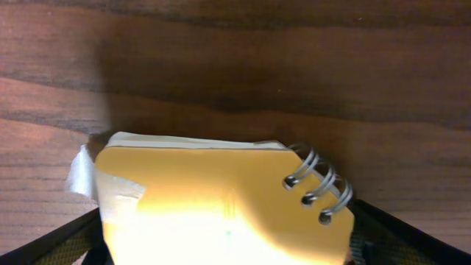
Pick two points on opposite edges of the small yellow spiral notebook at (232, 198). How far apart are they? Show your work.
True span ≈ 7.8 cm
Opposite edges: (98, 198), (349, 198)
Apparent span = 349 − 98 = 251 px
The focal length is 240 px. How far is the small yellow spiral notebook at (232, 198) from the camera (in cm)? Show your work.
Depth = focal length × true span / apparent span = 240 × 7.8 / 251 = 7.5 cm
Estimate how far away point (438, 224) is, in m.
0.097
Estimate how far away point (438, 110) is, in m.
0.080
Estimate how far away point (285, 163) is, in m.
0.073
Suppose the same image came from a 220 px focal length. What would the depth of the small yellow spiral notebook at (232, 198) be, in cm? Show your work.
Depth = focal length × true span / apparent span = 220 × 7.8 / 251 = 6.8 cm
